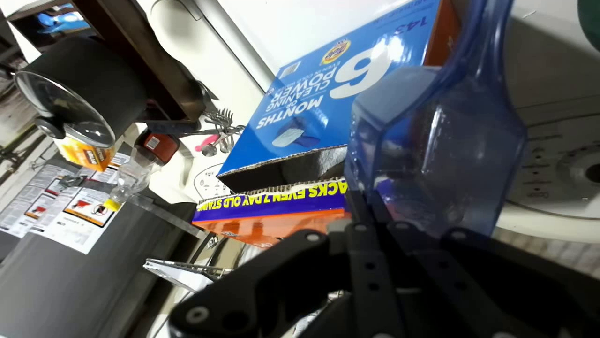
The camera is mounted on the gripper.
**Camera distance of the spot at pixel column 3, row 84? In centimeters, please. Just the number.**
189.0

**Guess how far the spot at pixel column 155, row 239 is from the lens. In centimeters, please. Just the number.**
132.8

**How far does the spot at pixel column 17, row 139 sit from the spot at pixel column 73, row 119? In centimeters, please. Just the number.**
169.9

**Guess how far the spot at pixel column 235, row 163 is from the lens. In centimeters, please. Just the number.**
44.1

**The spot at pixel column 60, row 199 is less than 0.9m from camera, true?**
No

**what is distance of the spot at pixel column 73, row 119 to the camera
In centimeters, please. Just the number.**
63.9

